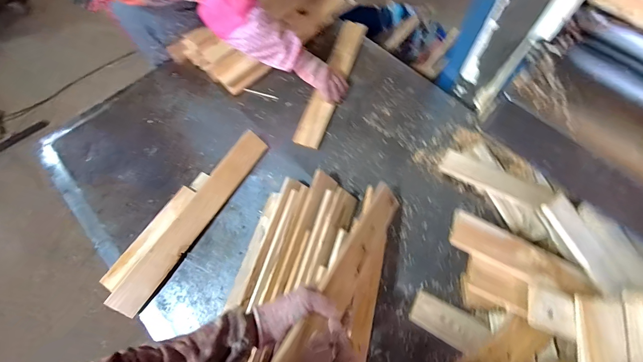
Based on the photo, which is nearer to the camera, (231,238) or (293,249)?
(293,249)

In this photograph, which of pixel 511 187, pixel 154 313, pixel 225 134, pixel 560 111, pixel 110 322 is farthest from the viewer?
pixel 110 322

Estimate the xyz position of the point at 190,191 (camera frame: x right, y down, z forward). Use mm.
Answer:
(-336, 26, 795)

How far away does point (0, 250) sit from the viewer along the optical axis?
4.755ft

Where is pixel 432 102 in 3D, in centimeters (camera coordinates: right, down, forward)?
(32.8, -23.2, 92.5)

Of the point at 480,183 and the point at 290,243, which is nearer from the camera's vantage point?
the point at 290,243

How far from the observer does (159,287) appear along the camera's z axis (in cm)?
72.3

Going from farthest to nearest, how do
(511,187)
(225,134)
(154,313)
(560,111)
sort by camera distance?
(225,134) → (511,187) → (154,313) → (560,111)

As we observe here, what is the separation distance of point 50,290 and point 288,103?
1376 millimetres

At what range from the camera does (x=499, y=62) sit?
76.9 centimetres

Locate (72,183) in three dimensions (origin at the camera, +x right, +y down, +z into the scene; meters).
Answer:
(-0.681, 0.005, 0.851)

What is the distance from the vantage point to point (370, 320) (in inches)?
25.93

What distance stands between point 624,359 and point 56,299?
1.879 m

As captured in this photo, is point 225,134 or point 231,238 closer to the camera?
point 231,238

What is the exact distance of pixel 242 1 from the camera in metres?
0.693

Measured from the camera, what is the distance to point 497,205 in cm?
77.9

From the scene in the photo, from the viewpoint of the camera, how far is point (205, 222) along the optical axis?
77.1 centimetres

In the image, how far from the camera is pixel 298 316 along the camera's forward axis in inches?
19.40

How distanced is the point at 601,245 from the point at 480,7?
22.56 inches

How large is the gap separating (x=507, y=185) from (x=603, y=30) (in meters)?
0.376

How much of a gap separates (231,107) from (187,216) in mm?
358

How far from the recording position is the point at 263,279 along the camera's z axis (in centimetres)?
68.7

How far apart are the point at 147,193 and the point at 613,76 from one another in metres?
1.101
